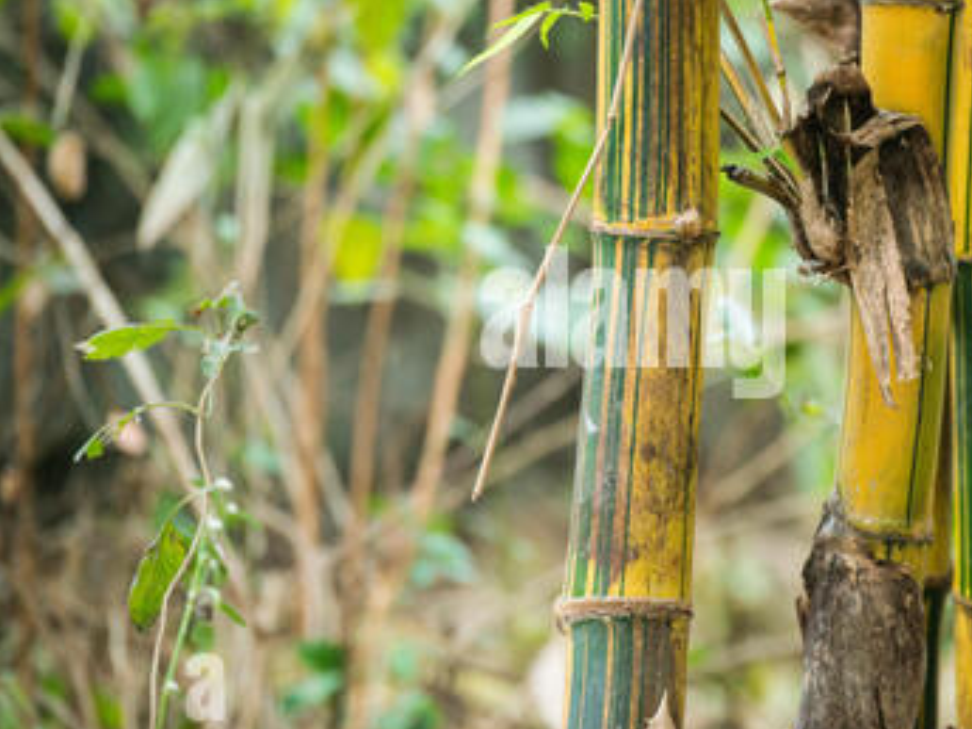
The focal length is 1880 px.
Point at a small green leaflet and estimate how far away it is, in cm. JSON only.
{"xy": [529, 26], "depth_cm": 112.1}
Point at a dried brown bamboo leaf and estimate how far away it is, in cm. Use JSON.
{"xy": [880, 278], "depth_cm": 106.9}
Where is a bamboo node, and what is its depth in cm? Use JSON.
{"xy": [620, 608], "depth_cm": 109.0}
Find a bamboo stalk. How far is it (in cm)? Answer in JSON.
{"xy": [919, 416], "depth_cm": 112.1}
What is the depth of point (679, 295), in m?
1.106
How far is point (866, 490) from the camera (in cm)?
112.4
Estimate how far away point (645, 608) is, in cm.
109.3
